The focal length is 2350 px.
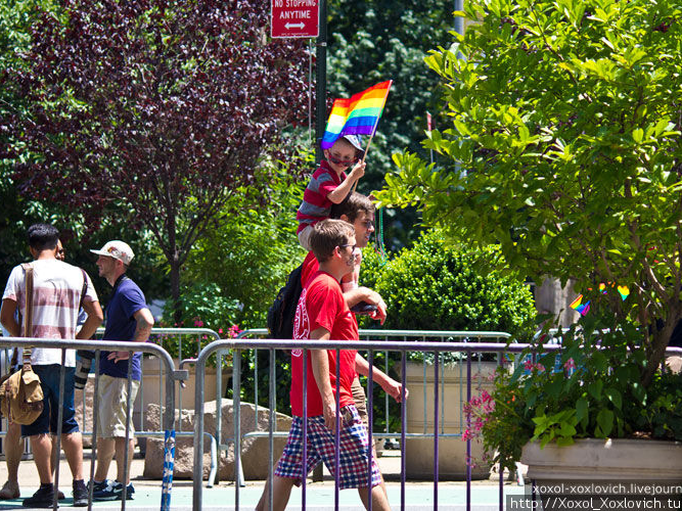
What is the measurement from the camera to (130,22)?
2946 centimetres

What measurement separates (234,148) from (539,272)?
61.2ft

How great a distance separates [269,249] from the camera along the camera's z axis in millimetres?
28544

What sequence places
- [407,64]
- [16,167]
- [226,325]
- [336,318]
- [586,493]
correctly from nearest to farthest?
[586,493] → [336,318] → [226,325] → [16,167] → [407,64]

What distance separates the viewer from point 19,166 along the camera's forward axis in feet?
101

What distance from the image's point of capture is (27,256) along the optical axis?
45.3 meters

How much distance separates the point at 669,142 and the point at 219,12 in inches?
809

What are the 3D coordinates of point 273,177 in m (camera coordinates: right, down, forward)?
(-0.86, -1.00, 30.03)

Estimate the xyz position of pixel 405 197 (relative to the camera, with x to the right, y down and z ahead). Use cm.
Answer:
(29, -26, 1042)

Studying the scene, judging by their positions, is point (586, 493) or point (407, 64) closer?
point (586, 493)

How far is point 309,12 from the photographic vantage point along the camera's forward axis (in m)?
22.5

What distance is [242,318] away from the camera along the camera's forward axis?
88.3 ft

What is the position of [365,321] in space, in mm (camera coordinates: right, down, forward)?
(234, 628, 22392)

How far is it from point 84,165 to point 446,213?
64.6 ft

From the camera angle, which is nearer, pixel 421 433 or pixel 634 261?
pixel 634 261

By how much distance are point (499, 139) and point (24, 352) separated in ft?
20.7

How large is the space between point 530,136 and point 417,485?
358 inches

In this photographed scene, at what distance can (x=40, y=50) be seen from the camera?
2963cm

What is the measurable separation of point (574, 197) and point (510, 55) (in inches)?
26.7

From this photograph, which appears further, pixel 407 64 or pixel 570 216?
pixel 407 64

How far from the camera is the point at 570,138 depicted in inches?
383

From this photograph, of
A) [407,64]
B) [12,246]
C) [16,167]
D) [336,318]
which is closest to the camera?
[336,318]

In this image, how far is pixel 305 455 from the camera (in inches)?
448
